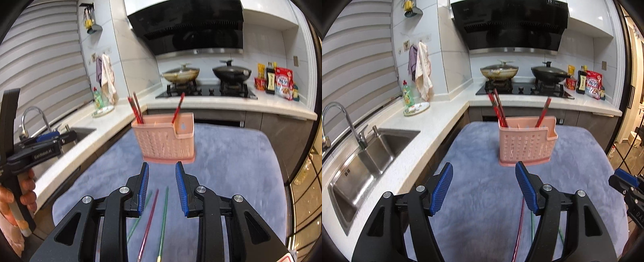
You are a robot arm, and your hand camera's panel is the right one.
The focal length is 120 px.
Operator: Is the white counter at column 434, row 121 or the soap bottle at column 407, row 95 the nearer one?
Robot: white counter
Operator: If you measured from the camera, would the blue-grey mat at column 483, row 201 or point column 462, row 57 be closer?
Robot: blue-grey mat at column 483, row 201
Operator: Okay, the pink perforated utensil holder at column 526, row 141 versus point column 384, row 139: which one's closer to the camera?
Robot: pink perforated utensil holder at column 526, row 141
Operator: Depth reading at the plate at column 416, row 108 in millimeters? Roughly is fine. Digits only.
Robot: 766
